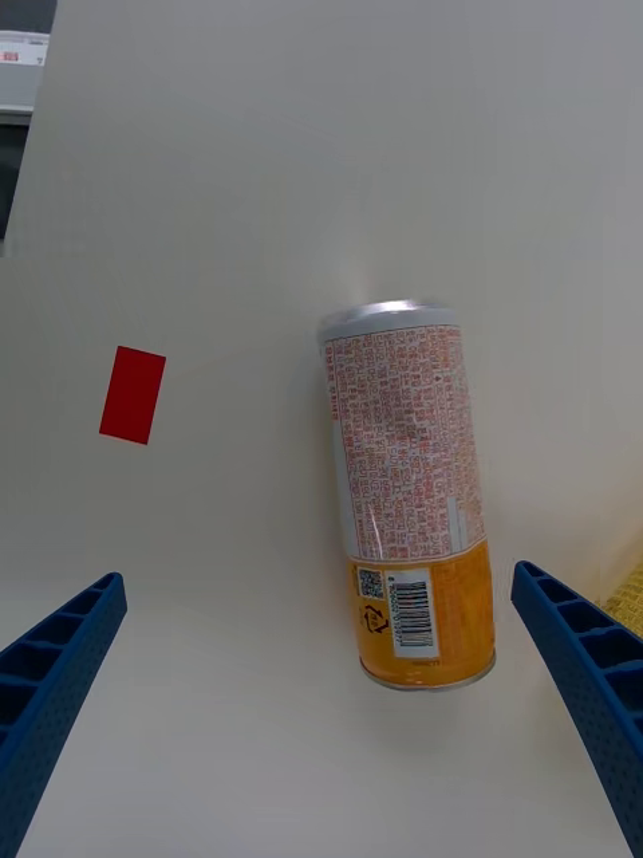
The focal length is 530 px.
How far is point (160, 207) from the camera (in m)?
0.21
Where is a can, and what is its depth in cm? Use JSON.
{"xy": [402, 504], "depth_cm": 17.5}
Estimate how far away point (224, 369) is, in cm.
21.3
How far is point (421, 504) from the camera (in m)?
0.17
